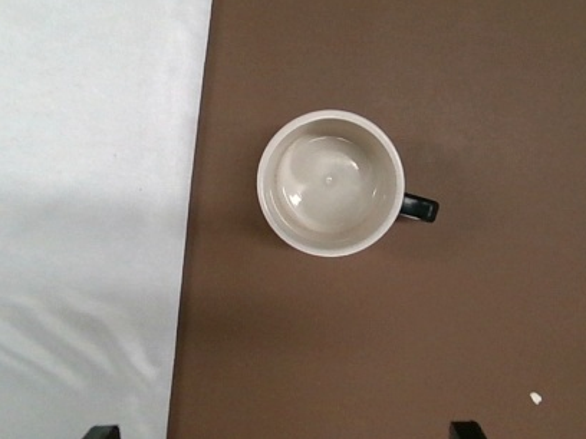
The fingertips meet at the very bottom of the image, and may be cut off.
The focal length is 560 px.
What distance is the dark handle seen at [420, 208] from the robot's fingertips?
242 millimeters.
